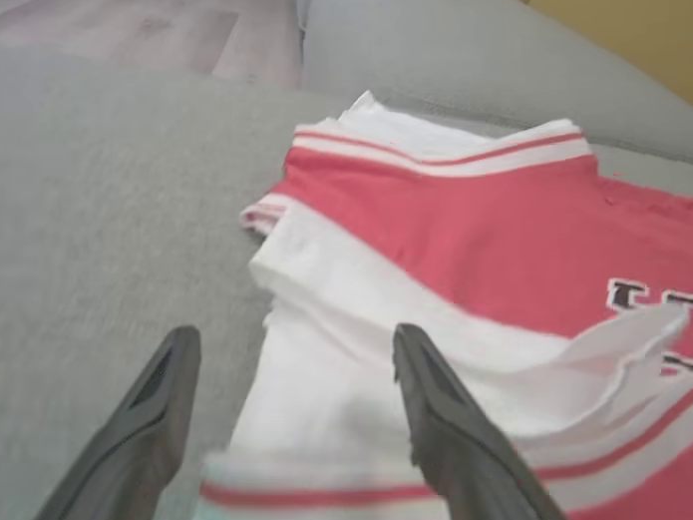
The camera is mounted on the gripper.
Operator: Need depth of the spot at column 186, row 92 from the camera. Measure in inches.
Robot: I'd say 12.1 in.
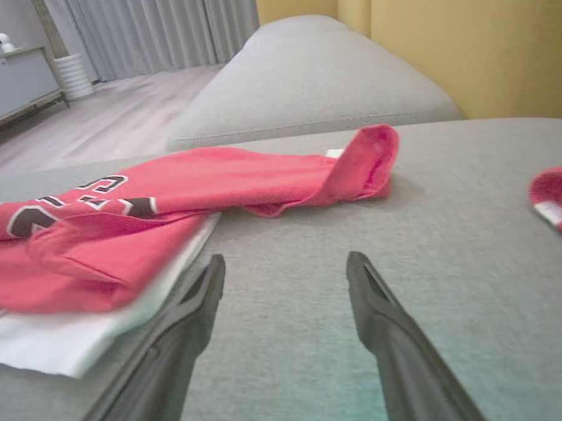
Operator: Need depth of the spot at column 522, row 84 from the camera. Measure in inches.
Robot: I'd say 17.6 in.
